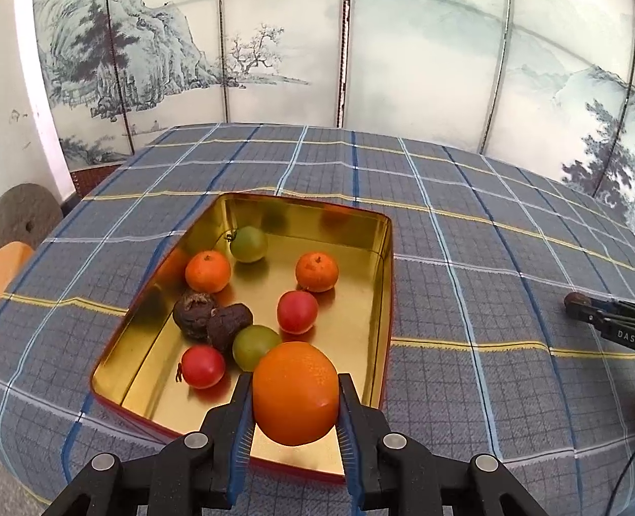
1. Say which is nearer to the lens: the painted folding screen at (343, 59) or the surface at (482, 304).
The surface at (482, 304)
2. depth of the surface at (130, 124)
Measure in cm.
114.5 cm
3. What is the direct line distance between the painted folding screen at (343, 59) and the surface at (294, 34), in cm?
19.1 cm
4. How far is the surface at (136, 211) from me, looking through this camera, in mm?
374 mm
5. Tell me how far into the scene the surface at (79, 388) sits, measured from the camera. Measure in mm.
180 mm
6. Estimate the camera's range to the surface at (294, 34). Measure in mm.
824 mm
